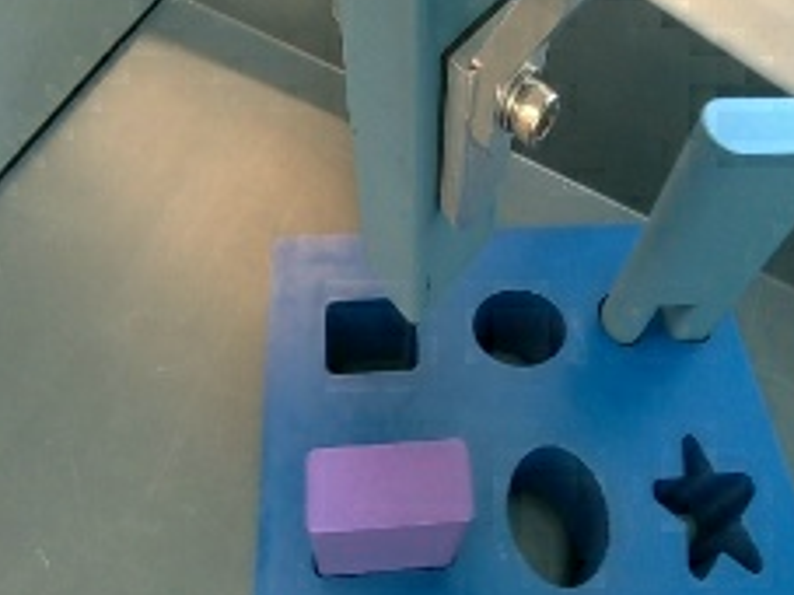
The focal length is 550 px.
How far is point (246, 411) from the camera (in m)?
0.286
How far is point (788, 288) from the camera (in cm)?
34.0
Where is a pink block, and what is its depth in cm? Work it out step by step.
Pixel: (407, 505)
Opposite edges: (305, 513), (469, 501)
Apparent span = sqrt((469 - 305)**2 + (513 - 501)**2) = 164 px
Actual span ~ 5.2 cm
Distance from the camera = focal length * actual span / apparent span = 550 * 5.2 / 164 = 17.4 cm
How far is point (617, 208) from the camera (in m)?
0.359
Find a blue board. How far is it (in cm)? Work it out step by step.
Pixel: (694, 572)
Opposite edges: (264, 463), (781, 463)
Apparent span = 781 - 264 = 517 px
Actual span ~ 22.4 cm
Distance from the camera = focal length * actual span / apparent span = 550 * 22.4 / 517 = 23.8 cm
